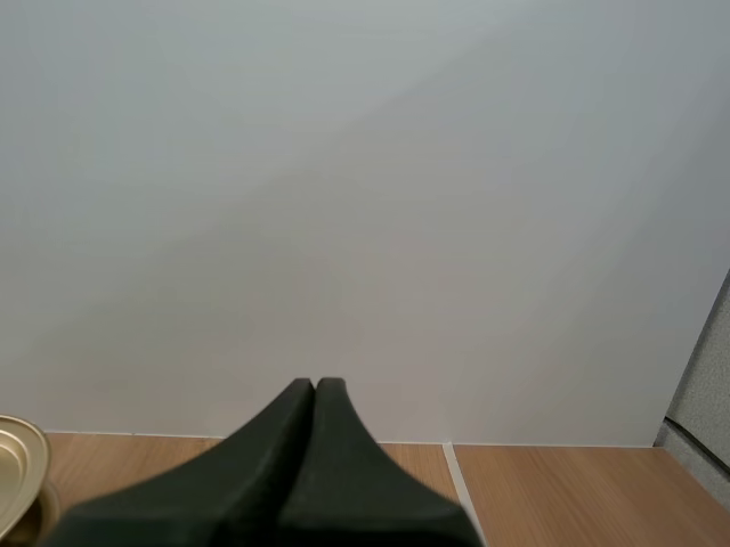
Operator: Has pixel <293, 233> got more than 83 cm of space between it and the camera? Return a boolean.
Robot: False
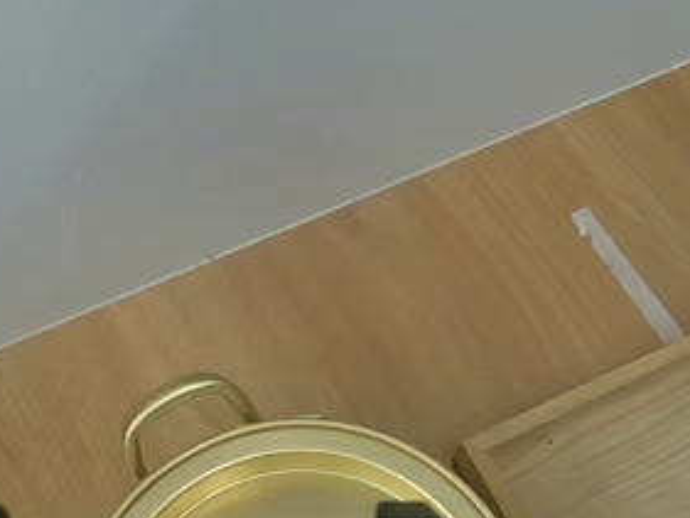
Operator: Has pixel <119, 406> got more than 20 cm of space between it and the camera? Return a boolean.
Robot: True
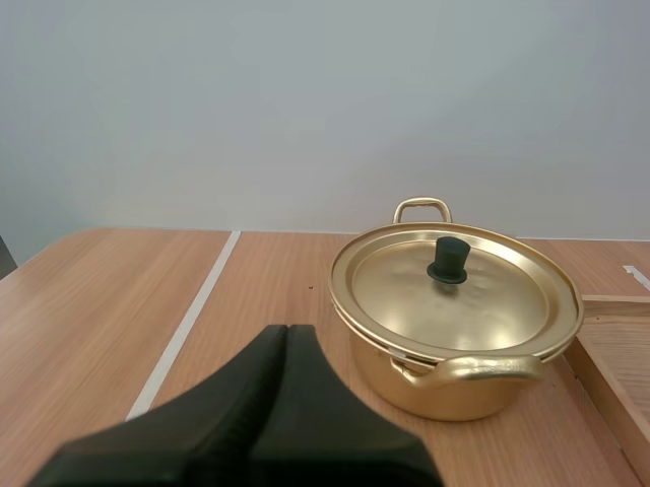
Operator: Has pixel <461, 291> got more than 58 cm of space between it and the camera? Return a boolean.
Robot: False
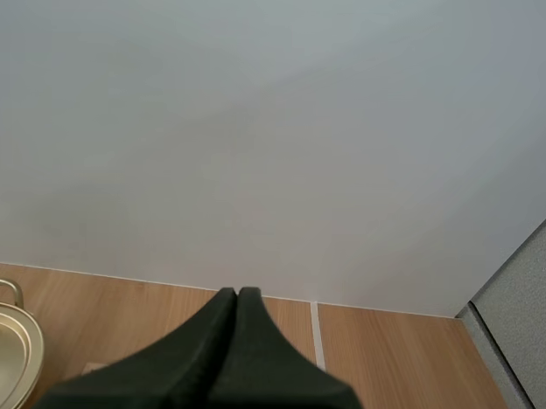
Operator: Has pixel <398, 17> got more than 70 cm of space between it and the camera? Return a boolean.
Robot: False
